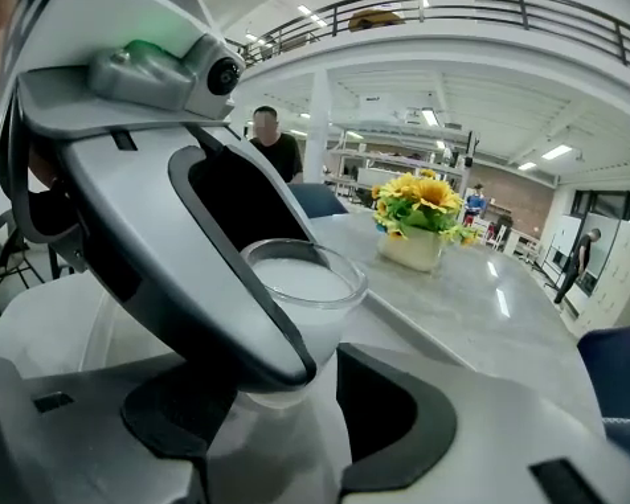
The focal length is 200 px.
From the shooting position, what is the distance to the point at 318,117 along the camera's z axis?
2684mm

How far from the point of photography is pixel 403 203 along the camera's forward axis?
0.326 m

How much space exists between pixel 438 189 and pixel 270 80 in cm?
414.2

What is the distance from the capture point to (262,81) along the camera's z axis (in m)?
3.035

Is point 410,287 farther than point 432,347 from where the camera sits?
Yes

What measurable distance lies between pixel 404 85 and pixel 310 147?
2103mm

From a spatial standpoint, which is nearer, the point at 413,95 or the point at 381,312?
the point at 381,312

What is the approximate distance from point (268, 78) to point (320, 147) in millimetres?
1880

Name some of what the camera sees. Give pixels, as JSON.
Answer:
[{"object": "cup", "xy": [305, 281]}, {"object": "person", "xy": [266, 138]}]

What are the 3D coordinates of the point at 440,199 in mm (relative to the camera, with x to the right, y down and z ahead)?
(225, -92, 329)

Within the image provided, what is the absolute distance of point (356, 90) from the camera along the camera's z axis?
345.9cm

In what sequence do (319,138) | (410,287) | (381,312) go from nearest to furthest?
(381,312) → (410,287) → (319,138)

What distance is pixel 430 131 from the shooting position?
206.3 cm

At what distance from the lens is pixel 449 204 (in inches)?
11.92

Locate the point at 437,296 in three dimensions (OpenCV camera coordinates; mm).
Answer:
(191, 70, 291)

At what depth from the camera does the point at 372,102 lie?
2162 mm

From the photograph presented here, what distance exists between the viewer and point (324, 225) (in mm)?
564

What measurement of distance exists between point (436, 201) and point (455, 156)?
92.93 inches
